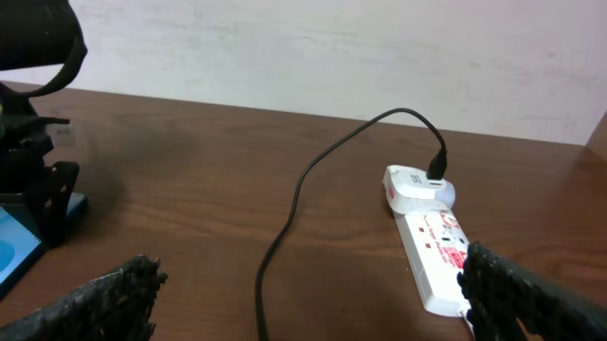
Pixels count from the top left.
If I wanted my jaws lined up with the black plug at (437, 167), how far would I slide sideways (cm)? Round it. -> right: 16 centimeters
Looking down the gripper's axis, how far ahead of the tips is the black plug at (437, 167) (cm)? Round it. -> 27 centimeters
